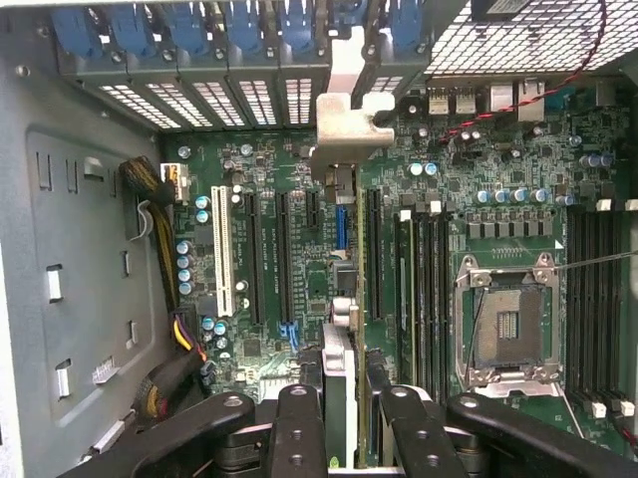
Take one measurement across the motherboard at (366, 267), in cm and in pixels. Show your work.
Physical size ≈ 31.8 cm
Edge pixels: (179, 258), (626, 280)
Apparent size = √((626 - 179)² + (280 - 258)²) = 448 px
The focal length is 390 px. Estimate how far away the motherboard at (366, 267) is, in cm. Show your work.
Depth = focal length · physical size / apparent size = 390 · 31.8 / 448 = 27.7 cm
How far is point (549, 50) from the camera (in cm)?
20.4
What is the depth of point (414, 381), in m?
0.275
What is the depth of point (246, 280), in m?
0.271
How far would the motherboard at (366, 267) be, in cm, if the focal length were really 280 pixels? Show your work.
Depth = focal length · physical size / apparent size = 280 · 31.8 / 448 = 19.9 cm
